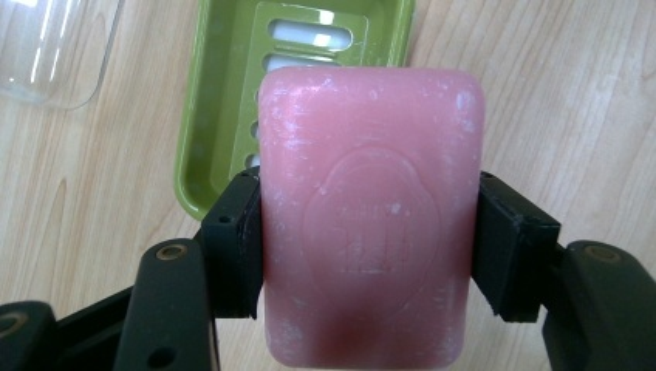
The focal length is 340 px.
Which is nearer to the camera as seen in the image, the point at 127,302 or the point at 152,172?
the point at 127,302

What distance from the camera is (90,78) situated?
193mm

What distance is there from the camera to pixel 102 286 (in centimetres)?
20.1

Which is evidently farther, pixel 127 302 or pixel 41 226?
pixel 41 226

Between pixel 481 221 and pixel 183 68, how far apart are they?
0.176 m

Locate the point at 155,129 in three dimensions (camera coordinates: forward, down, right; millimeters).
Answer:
(190, -32, -98)

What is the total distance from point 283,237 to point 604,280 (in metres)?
0.060

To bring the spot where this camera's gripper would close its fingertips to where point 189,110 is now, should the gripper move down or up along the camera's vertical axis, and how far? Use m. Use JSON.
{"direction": "up", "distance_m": 0.036}

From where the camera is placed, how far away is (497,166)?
0.565ft

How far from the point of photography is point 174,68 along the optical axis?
7.36 inches

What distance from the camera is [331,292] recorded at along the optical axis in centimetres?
7.4

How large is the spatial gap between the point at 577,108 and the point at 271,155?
17.0 cm

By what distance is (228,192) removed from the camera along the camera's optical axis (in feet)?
0.253

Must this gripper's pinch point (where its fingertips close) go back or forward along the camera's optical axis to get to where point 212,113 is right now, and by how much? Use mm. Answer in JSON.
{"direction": "forward", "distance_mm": 51}

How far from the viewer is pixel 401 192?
0.068 meters

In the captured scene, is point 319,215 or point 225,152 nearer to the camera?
point 319,215

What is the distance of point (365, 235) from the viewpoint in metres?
0.070

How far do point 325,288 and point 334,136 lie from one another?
0.033 meters

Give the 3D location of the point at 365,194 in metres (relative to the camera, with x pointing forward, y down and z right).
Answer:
(0.068, 0.002, 0.008)

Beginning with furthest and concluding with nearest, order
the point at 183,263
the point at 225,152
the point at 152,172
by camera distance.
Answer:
the point at 152,172 → the point at 225,152 → the point at 183,263

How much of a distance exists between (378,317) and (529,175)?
0.137m

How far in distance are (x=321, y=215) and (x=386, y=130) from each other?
2.2 centimetres

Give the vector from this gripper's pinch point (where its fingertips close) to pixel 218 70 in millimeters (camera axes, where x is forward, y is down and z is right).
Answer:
(48, -57, -62)

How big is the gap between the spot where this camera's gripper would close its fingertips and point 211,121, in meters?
0.090

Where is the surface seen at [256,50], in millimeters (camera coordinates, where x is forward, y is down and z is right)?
(169, -69, -37)

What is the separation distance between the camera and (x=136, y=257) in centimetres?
19.8

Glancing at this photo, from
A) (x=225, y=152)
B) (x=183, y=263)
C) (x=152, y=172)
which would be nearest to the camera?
(x=183, y=263)
